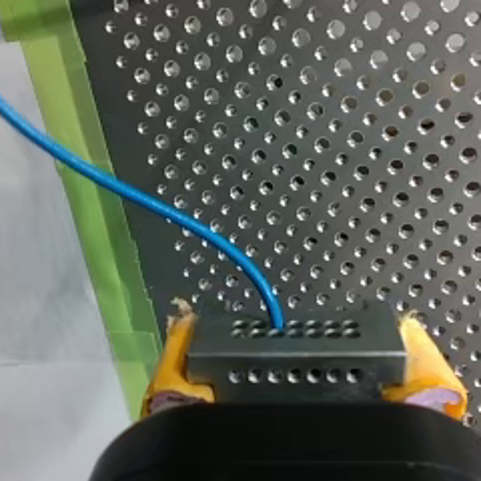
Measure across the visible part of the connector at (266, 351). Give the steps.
True size ≈ 3.9 cm
Endpoints: (189, 353), (403, 350)
Apparent size = √((403 − 189)² + (353 − 350)²) = 214 px
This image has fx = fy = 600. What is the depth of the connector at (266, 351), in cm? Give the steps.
Depth = focal length × true size ÷ apparent size = 600 × 3.9 ÷ 214 = 10.9 cm
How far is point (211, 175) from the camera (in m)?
0.380
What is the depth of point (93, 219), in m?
0.415
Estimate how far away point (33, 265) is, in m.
0.451
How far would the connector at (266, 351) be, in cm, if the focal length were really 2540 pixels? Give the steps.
Depth = focal length × true size ÷ apparent size = 2540 × 3.9 ÷ 214 = 46.3 cm
